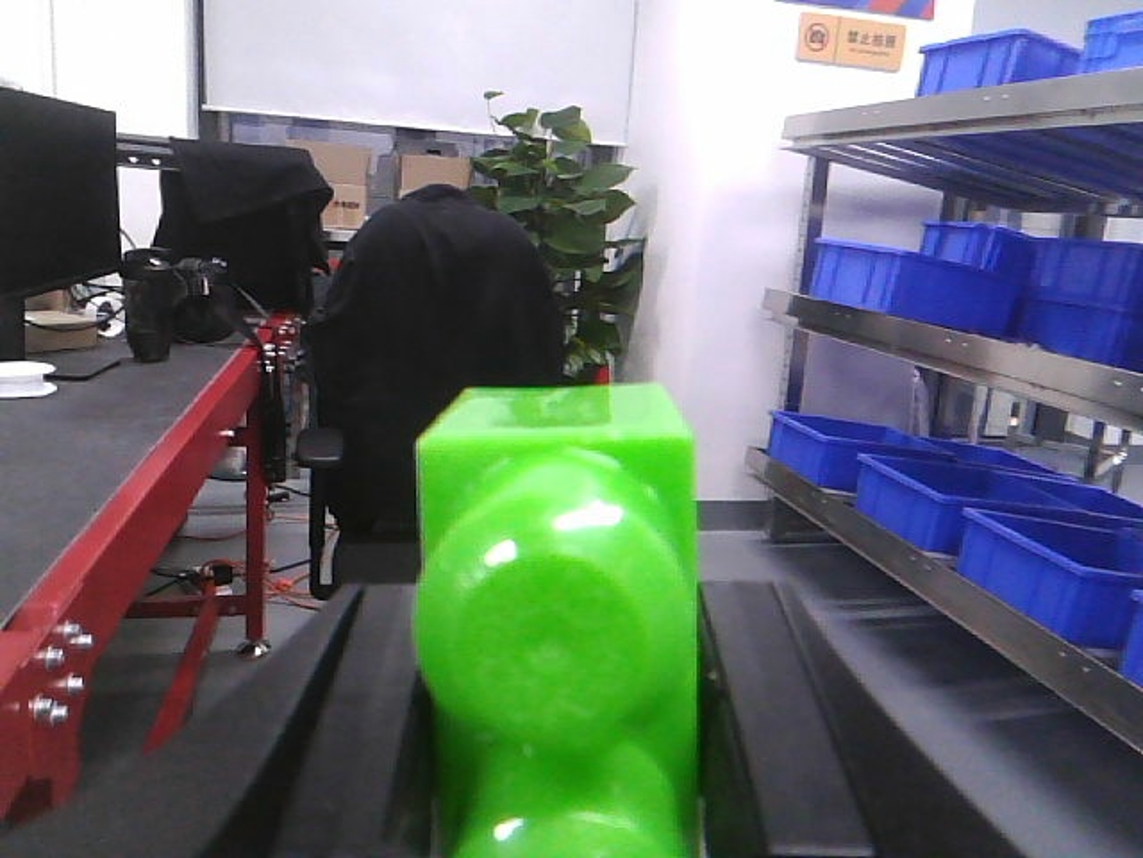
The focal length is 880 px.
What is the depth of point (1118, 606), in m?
1.790
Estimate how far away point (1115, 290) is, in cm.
213.7
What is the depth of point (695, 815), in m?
0.092
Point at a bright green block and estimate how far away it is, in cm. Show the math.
Location: (558, 592)
Edges: (415, 621), (699, 621)
Apparent size = 699 - 415 = 284 px
Real size: about 2.9 cm
Depth = focal length * real size / apparent size = 880 * 2.9 / 284 = 9.0 cm
